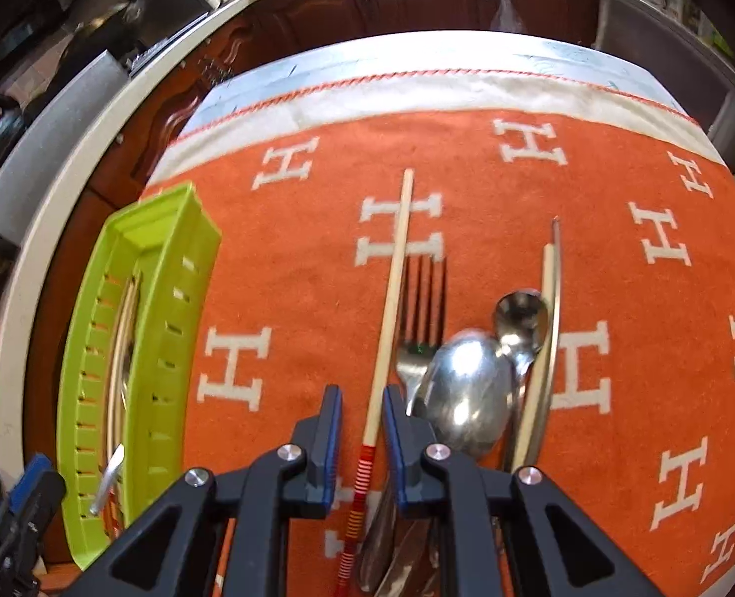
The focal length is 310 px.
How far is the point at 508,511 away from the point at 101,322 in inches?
10.83

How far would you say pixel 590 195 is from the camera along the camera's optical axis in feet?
0.460

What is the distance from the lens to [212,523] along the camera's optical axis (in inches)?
2.13

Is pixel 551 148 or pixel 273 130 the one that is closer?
pixel 551 148

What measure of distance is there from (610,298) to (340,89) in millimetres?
264

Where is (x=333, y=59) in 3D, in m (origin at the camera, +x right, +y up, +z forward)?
(-0.037, 0.278, 0.271)

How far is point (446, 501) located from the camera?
5.9cm

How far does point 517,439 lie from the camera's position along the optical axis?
0.345ft

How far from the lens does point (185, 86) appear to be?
1.291ft

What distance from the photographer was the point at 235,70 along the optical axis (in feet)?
1.739

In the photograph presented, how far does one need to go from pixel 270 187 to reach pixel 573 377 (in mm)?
214

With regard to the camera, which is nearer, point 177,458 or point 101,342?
point 177,458

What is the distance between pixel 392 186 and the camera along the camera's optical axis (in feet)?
0.559

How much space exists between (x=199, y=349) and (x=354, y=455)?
0.110 metres

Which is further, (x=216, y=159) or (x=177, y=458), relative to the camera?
(x=216, y=159)

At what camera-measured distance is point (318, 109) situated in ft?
0.729

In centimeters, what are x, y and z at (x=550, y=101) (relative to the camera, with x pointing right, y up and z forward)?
(14.8, 16.2, 17.5)
